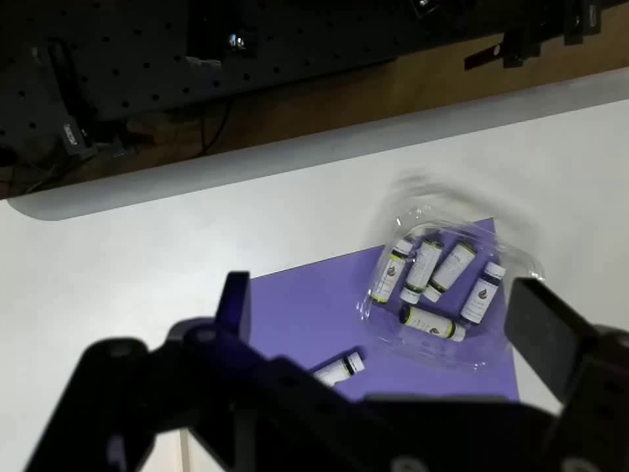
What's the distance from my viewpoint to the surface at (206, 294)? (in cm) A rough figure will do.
56
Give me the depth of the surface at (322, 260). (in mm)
573
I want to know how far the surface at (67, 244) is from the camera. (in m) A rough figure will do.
0.53
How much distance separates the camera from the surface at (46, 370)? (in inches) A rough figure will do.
22
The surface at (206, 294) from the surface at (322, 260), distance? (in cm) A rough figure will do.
14
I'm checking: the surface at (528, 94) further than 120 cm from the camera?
Nope.
